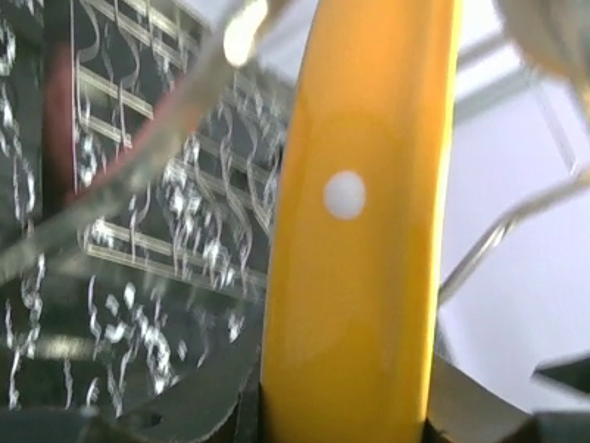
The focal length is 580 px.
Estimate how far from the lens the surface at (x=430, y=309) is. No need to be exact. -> About 3 inches.
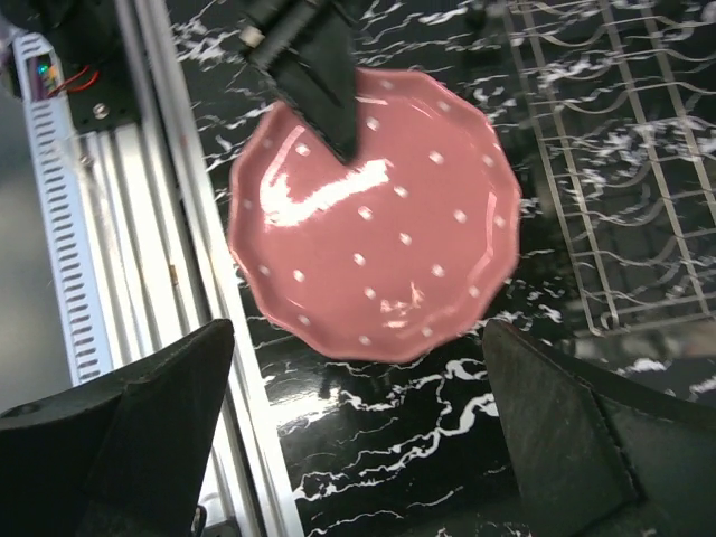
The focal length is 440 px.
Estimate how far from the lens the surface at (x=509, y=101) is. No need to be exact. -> About 19 inches.
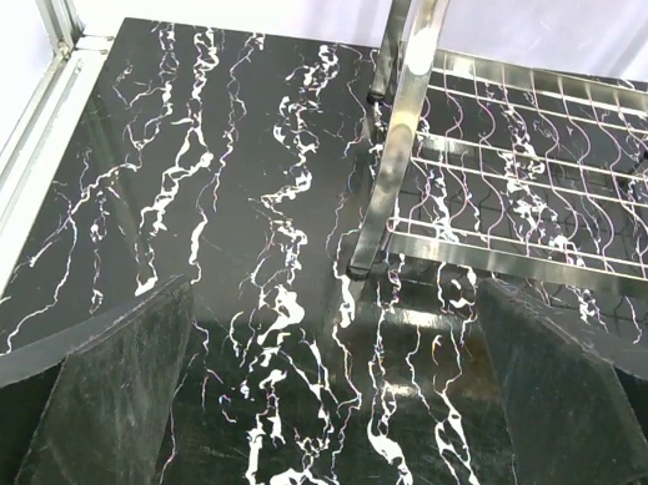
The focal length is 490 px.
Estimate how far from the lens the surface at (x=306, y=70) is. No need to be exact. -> About 25 inches.
